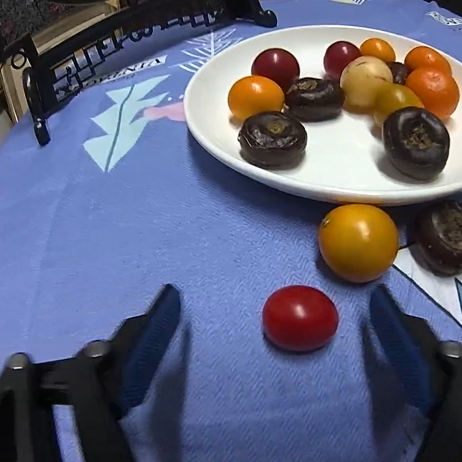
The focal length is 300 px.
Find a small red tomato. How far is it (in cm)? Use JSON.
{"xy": [300, 318], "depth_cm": 11.1}
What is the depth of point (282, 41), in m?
0.278
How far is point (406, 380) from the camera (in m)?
0.073
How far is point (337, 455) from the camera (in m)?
0.090
